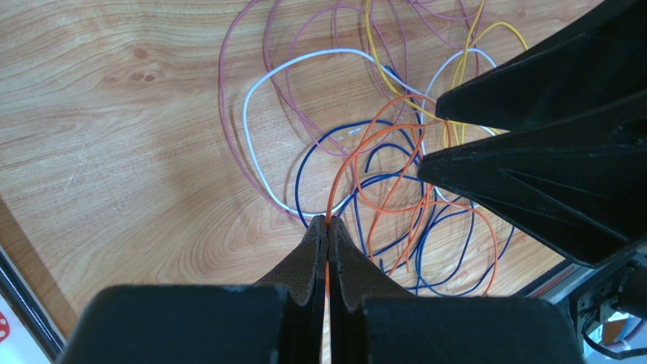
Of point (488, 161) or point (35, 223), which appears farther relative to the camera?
point (35, 223)

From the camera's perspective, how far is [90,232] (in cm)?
16.5

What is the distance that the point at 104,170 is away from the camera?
163 mm

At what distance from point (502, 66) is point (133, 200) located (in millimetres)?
192

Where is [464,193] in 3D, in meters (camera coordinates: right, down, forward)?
(0.065, 0.005, 0.152)

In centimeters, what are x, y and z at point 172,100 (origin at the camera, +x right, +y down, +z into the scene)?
(-7.6, -4.1, 17.0)

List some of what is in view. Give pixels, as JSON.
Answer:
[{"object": "orange cable", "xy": [334, 178]}]

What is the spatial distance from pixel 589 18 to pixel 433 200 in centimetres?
15.2

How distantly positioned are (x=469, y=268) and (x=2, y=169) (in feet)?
1.05

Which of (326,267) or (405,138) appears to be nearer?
(326,267)

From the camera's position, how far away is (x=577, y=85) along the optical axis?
142 mm

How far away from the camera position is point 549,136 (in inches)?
4.44

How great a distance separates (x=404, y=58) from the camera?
22.3 cm

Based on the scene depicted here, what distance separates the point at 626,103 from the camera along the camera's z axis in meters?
0.10

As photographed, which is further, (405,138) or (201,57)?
(405,138)

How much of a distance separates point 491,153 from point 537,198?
0.097ft

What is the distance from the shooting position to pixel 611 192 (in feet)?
0.39

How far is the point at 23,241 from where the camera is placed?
0.15 m
